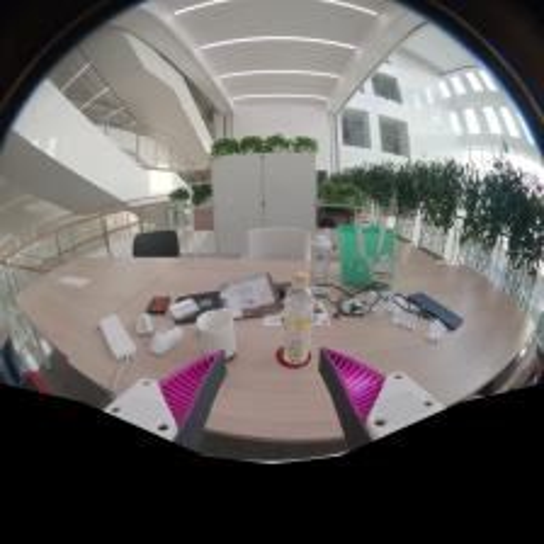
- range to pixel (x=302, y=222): 3.1 metres
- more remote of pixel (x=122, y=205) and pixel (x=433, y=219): pixel (x=122, y=205)
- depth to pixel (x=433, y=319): 0.6 metres
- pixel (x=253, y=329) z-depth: 0.6 metres
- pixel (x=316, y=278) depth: 0.9 metres
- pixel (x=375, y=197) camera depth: 4.3 metres
